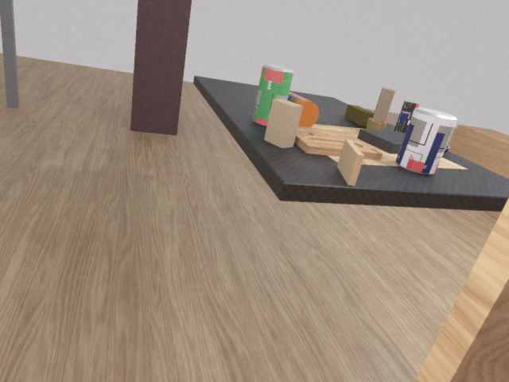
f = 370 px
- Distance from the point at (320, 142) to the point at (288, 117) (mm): 104 millimetres
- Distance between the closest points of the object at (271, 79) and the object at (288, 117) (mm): 80 millimetres
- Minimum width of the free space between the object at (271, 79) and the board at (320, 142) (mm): 13 millimetres
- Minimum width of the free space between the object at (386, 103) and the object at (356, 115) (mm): 20 millimetres
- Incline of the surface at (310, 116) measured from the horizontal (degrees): 90 degrees
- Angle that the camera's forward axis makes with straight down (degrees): 67 degrees
